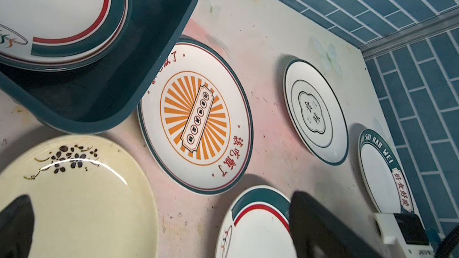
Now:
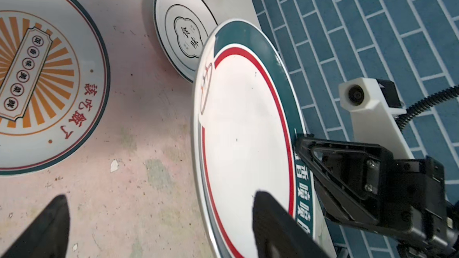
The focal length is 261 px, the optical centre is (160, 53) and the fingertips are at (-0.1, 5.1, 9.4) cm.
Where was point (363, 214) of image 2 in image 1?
out of view
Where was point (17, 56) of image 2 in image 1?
[194, 105]
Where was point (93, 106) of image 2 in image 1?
[240, 156]
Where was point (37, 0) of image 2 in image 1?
[207, 66]
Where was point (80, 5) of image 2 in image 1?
[234, 73]
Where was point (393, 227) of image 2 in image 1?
out of view
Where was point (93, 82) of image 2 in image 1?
[239, 136]
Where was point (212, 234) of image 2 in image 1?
out of view
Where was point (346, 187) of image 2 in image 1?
out of view
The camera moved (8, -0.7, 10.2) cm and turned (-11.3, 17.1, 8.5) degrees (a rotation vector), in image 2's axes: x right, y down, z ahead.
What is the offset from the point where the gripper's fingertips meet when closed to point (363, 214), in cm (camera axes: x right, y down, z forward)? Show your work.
Same point in image 1: out of view, so can't triangulate
Depth: about 20.8 cm
Right of the camera: about 16.3 cm
Down from the camera: about 11.9 cm
From the fingertips = (right, down, depth) - fingertips = (16.3, 11.9, 20.8) - (-0.1, 5.1, 9.4) = (16.4, 6.8, 11.4) cm
Would the fingertips close on that exact spot? no
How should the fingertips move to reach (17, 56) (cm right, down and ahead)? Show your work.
Same point in image 1: (194, 105)
Lens distortion: small
Without the rotation = (194, 105) rotated by (11.3, -17.1, -8.5) degrees = (119, 53)
Shift in x = 119 - 17 = 102 px
Pixels from centre = 119 - 160 = -41 px
Depth = (focal length * move right - pixels from centre * move ahead) / shift = (261 * 8 - (-41) * 10.2) / 102 = (2088 - (-418.2)) / 102 = 2506.2 / 102 = 24.6 cm
Right of the camera = (x - centre x) * depth / focal length = (17 - 160) * 24.6 / 261 = -13.5 cm
Down from the camera = (y - centre y) * depth / focal length = (56 - 53) * 24.6 / 261 = 0.3 cm
From the fingertips = (right, down, depth) - fingertips = (-13.5, 0.3, 24.6) - (-0.1, 5.1, 9.4) = (-13.4, -4.8, 15.2) cm
Would the fingertips close on that exact spot? no
